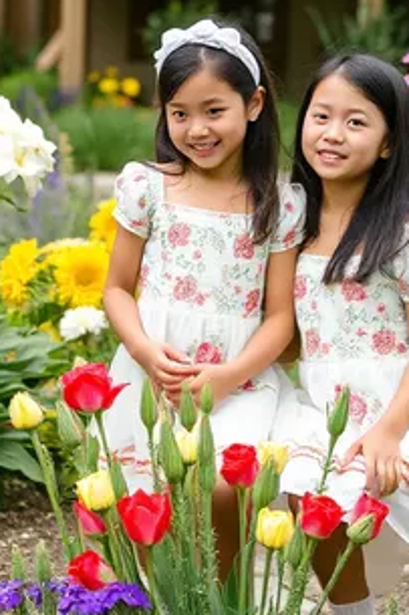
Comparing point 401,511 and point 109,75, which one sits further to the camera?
point 109,75

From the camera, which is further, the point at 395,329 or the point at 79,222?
the point at 79,222

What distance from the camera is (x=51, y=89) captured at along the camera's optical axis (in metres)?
11.4

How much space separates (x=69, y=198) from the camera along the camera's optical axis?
6.36 metres

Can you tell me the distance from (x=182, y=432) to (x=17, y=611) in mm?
359

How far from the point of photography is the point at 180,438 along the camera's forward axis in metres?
2.39

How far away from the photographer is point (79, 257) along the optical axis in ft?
14.4

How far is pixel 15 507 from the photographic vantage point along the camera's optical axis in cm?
419

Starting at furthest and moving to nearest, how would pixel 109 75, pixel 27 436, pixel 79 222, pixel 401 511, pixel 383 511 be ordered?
pixel 109 75
pixel 79 222
pixel 27 436
pixel 401 511
pixel 383 511

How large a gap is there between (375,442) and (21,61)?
35.5 ft

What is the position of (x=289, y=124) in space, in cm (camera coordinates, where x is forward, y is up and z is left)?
(891, 94, -43)

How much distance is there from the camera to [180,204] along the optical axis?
3.16m

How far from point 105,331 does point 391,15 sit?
25.3 feet

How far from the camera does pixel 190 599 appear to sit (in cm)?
250

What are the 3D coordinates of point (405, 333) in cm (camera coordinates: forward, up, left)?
(303, -4, -35)

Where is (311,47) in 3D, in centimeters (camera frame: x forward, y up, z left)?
(1463, 218, -90)

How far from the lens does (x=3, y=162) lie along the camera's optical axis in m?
3.58

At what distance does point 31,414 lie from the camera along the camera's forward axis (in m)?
2.42

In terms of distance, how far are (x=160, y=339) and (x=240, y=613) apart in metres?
0.76

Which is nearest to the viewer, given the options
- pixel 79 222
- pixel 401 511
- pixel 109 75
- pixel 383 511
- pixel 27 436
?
pixel 383 511

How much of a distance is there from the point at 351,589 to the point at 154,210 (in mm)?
754

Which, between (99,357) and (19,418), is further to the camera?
(99,357)

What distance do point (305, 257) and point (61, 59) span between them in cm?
856
